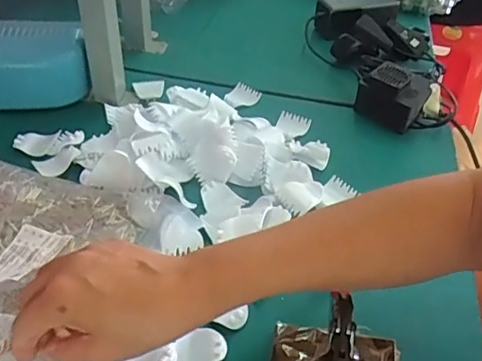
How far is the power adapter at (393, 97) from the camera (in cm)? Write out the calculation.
Opposite edges: (360, 79), (421, 110)
True size ≈ 8.7 cm
Apparent size = √((421 − 360)² + (110 − 79)²) = 68 px
Focal length ≈ 520 px
Distance = focal length × true size ÷ apparent size = 520 × 8.7 ÷ 68 = 66.5 cm
